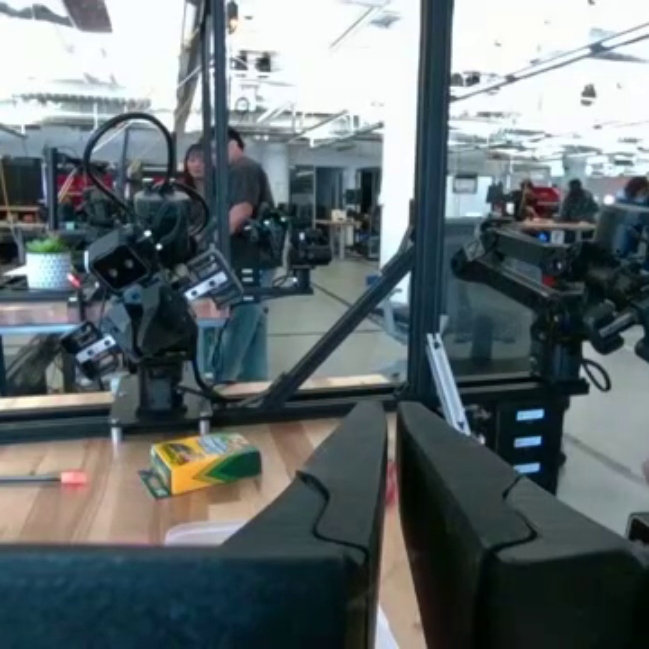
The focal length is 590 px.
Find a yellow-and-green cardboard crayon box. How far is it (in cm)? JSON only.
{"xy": [204, 460], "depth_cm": 59.5}
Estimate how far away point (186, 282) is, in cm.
62.9
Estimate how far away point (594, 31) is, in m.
3.99
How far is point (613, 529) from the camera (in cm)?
201.2
